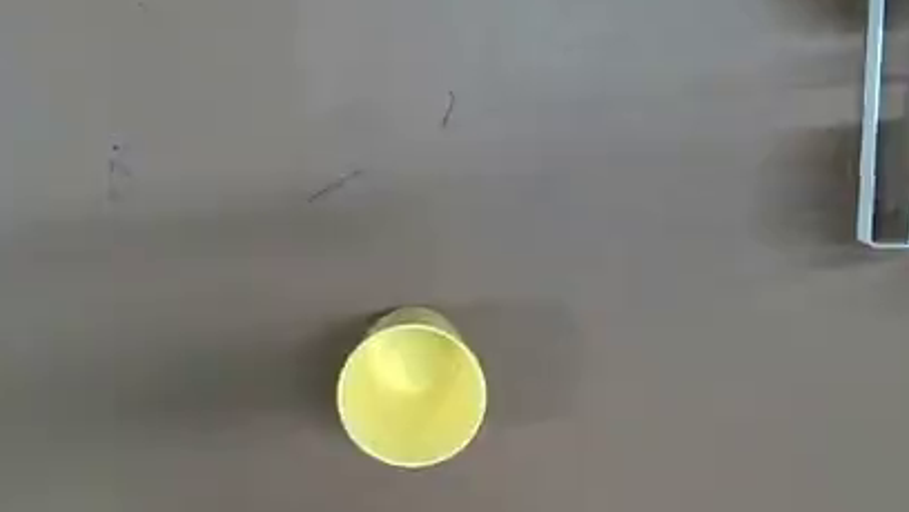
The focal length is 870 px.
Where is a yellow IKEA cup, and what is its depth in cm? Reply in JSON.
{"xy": [413, 381], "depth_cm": 47.2}
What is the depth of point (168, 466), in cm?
53.2
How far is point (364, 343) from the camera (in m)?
0.439
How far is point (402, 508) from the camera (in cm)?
53.9
